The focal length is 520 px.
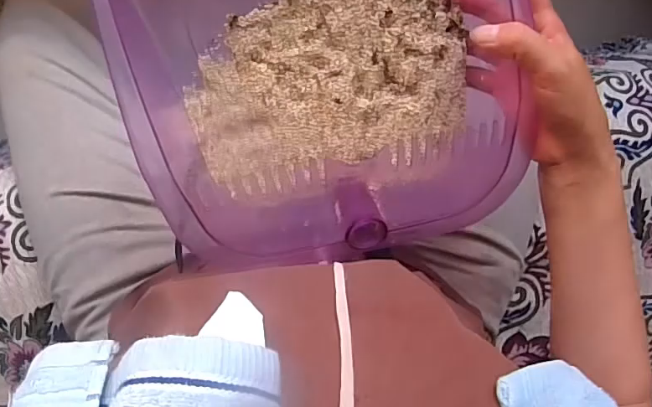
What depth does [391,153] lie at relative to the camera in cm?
34.9

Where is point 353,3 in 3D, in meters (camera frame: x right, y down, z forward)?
(0.021, -0.129, 0.317)

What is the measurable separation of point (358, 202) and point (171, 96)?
14.4 centimetres

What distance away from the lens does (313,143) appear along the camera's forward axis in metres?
0.34

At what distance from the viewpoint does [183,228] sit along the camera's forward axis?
0.30 m

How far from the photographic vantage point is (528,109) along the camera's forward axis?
28.7cm

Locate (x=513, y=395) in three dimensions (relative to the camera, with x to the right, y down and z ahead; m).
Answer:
(0.083, 0.082, 0.202)

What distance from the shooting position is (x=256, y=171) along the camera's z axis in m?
0.34

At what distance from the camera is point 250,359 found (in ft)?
0.60

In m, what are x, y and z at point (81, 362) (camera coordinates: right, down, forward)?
(-0.106, 0.072, 0.203)

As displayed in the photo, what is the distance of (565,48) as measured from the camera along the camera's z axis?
0.868 ft

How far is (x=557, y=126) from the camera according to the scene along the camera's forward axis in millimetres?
274

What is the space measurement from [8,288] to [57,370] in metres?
0.37

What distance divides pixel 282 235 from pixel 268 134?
6.9 centimetres

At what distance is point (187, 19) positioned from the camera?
30.9cm
